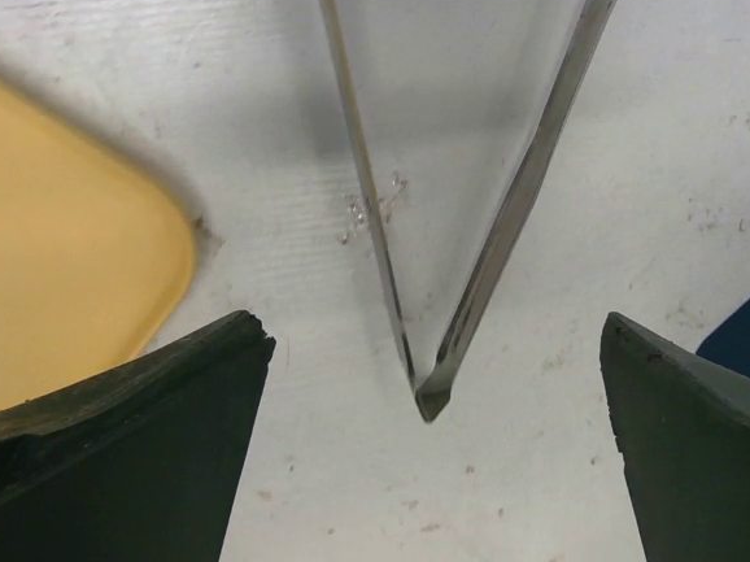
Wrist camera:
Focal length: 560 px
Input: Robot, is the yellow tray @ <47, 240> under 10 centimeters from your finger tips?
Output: No.
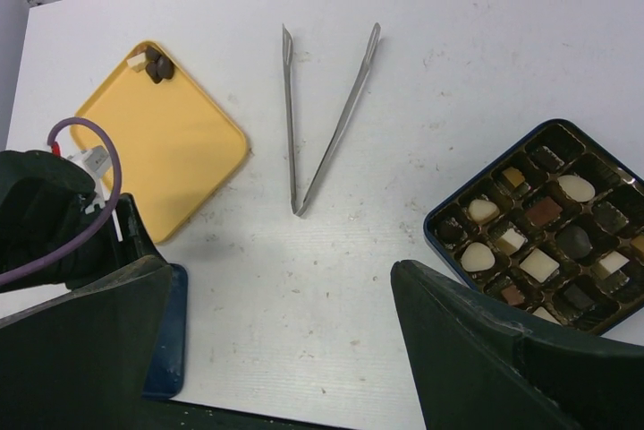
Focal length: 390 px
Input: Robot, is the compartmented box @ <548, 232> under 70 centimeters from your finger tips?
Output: Yes.
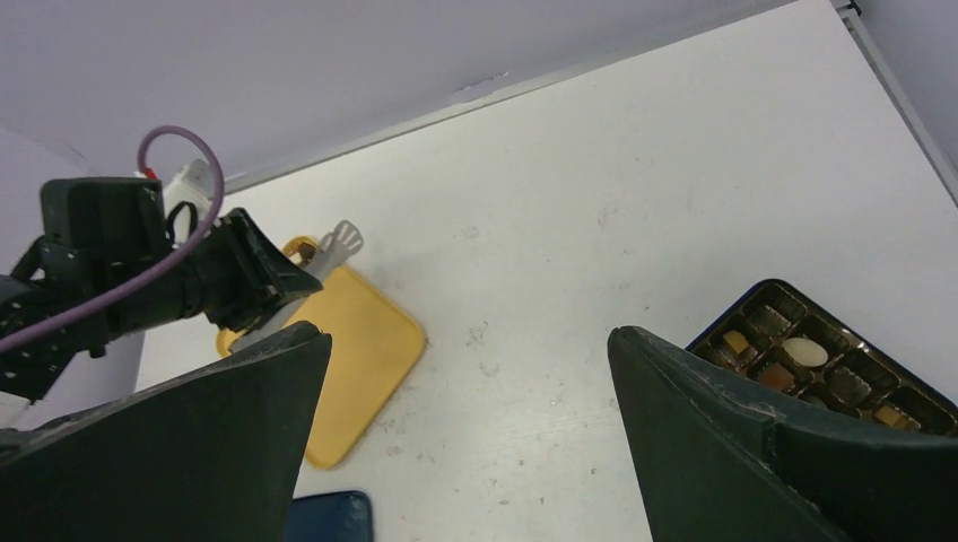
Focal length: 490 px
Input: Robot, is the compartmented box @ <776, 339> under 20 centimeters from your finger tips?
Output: No.
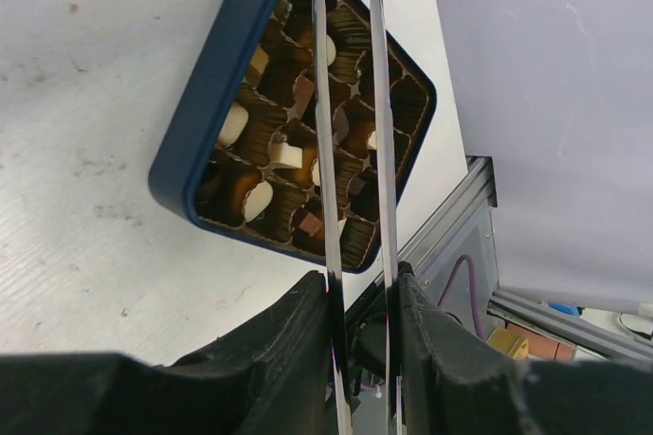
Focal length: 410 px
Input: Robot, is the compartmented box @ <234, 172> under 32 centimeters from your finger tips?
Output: Yes.
